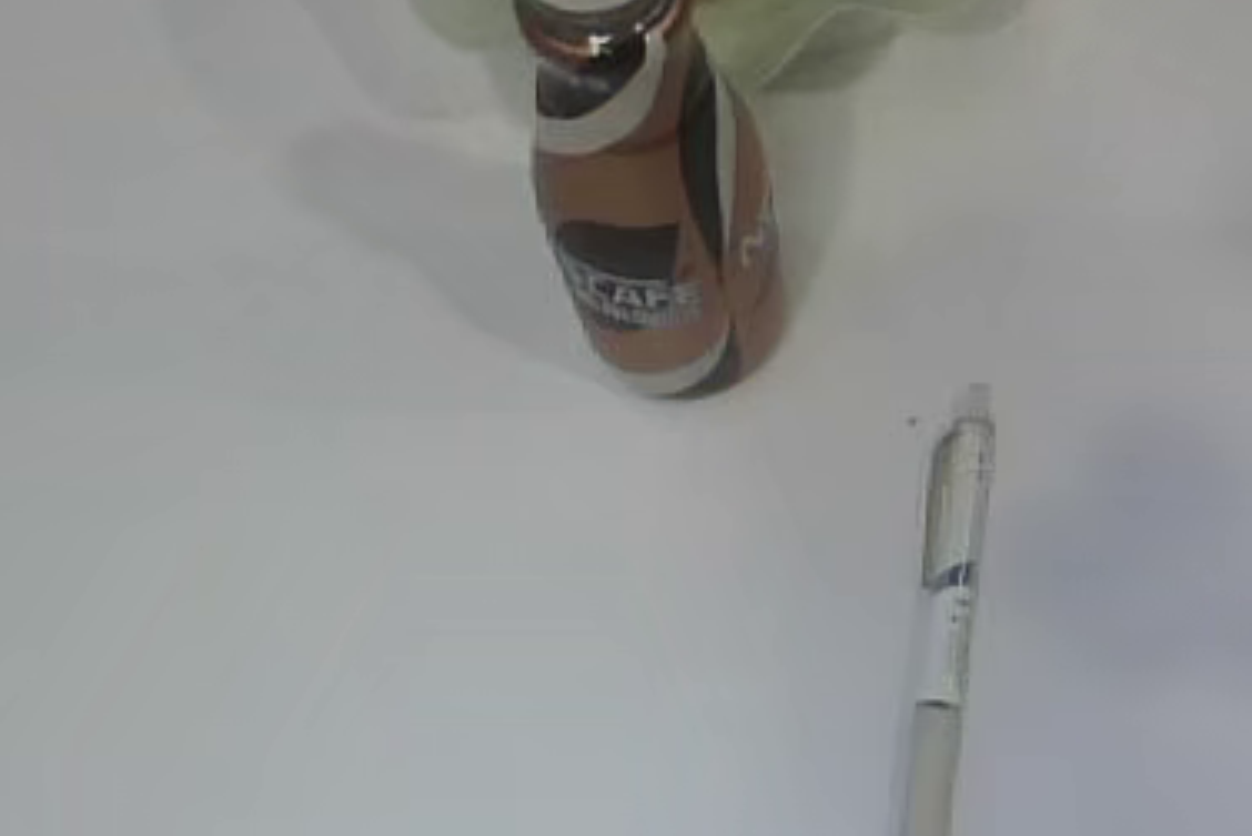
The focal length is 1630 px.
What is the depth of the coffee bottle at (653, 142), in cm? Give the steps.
Physical span ≈ 5.2 cm
Edge pixels: (535, 158), (753, 130)
Apparent span = √((753 − 535)² + (158 − 130)²) = 220 px
Distance = focal length × physical span / apparent span = 1630 × 5.2 / 220 = 38.5 cm
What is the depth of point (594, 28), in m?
0.33
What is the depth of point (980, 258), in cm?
47.2
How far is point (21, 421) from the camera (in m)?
0.47
